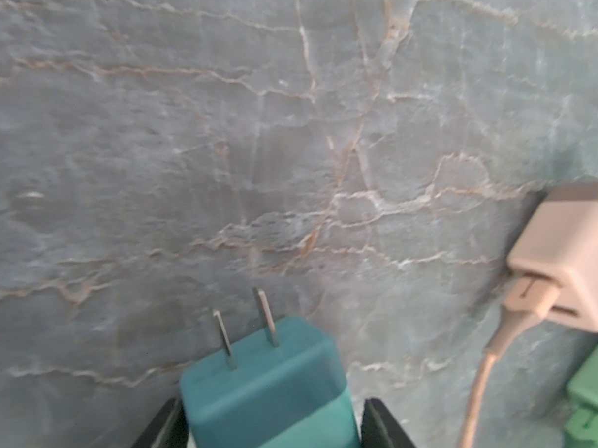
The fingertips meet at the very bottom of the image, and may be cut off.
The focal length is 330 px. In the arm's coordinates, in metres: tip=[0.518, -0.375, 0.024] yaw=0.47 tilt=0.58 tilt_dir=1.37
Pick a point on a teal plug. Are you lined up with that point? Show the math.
Teal plug: at (267, 396)
Spot straight below the gripper: (265, 422)
Offset right in the picture ≈ -0.004 m
Offset up in the picture ≈ 0.013 m
Picture right, in the arm's axes = (cos(yaw), sin(yaw)) = (cos(0.47), sin(0.47)) = (0.892, 0.453)
Picture up, in the arm's axes = (-sin(yaw), cos(yaw)) = (-0.453, 0.892)
Move = offset right * picture right + offset up * picture up = -0.004 * (0.892, 0.453) + 0.013 * (-0.453, 0.892) = (-0.009, 0.010) m
New position = tip + move = (0.518, -0.375) + (-0.009, 0.010) = (0.509, -0.365) m
Length of the move = sqrt((-0.009)^2 + 0.010^2) = 0.013 m
Lined up (within 0.02 m)? 0.013 < 0.02, so yes
